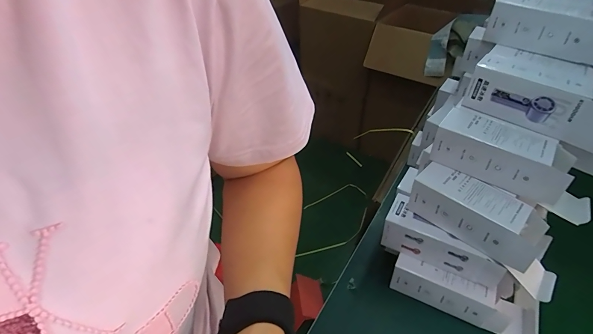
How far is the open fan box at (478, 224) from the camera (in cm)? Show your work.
Edges: (413, 184), (542, 251)
Actual span ≈ 23.2 cm
Apparent span = sqrt((542 - 413)^2 + (251 - 184)^2) = 145 px
Focal length ≈ 330 px
Distance from the camera = focal length * actual span / apparent span = 330 * 23.2 / 145 = 52.8 cm
